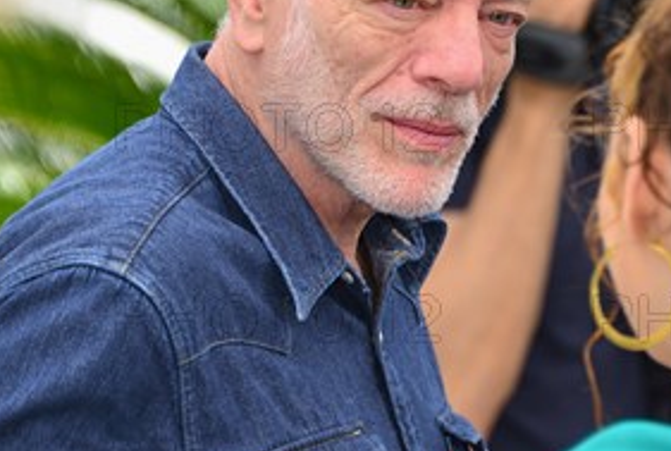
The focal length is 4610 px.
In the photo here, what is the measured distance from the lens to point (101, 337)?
11.9 feet

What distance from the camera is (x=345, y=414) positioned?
4017 mm

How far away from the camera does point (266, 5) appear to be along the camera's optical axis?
4312 mm

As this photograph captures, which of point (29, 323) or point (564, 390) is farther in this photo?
point (564, 390)

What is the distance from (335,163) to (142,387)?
610 mm

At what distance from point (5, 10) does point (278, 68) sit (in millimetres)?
5186

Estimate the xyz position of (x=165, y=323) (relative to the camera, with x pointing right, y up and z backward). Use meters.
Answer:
(-0.14, -0.08, -3.69)

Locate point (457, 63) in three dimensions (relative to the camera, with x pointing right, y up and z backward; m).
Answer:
(0.11, 0.15, -4.26)

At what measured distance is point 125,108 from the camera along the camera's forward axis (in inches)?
327

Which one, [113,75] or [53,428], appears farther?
[113,75]

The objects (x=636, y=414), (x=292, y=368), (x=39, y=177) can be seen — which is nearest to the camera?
(x=292, y=368)

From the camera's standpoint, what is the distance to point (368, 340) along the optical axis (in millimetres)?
4251

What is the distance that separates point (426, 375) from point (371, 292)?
117mm

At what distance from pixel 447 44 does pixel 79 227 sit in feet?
2.03

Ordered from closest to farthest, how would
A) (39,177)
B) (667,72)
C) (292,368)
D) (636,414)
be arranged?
(667,72) → (292,368) → (636,414) → (39,177)

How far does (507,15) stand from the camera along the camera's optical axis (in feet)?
14.5

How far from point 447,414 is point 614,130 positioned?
96cm

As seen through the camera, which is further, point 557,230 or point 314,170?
point 557,230

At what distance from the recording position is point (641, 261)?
11.5ft

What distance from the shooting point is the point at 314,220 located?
4172 millimetres

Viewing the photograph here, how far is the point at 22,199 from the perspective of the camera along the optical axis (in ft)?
27.2

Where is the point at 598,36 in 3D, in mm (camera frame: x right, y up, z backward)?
(322, 232, -5662)

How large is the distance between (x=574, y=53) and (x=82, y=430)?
212 centimetres
